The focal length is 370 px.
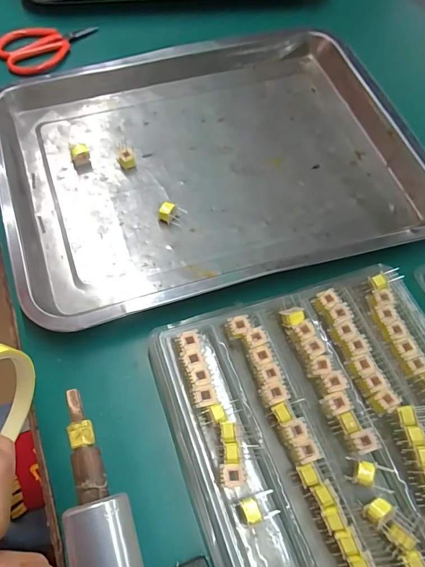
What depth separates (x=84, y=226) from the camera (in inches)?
12.84

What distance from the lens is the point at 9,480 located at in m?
0.156

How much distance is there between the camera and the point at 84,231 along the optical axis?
32.3 cm

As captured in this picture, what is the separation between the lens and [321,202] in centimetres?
37.3

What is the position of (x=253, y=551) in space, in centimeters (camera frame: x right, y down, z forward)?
(2.5, 16.6, 21.4)

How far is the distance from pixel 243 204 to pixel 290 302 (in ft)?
0.377

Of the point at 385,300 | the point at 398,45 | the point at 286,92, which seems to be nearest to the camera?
the point at 385,300

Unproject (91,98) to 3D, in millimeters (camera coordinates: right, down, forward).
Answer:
(-130, -192, 399)

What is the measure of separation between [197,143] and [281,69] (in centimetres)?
14.4

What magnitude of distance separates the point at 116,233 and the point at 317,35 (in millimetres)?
320

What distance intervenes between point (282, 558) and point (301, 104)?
0.426 m

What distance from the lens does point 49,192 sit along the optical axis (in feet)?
1.106

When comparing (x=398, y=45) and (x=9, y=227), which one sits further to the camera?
(x=398, y=45)

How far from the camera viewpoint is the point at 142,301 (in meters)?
0.269

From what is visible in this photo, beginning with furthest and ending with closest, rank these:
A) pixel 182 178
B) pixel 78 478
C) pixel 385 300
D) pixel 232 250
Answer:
pixel 182 178
pixel 232 250
pixel 385 300
pixel 78 478

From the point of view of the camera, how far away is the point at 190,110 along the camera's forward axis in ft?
1.353

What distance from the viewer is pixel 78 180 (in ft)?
1.158

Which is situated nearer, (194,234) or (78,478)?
(78,478)

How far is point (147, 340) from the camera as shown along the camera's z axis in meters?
0.272

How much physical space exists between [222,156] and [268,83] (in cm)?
11.9

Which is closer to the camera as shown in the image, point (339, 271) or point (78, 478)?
point (78, 478)

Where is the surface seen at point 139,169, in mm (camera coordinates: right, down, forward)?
(-74, -110, 368)

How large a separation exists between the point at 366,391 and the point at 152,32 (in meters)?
0.496
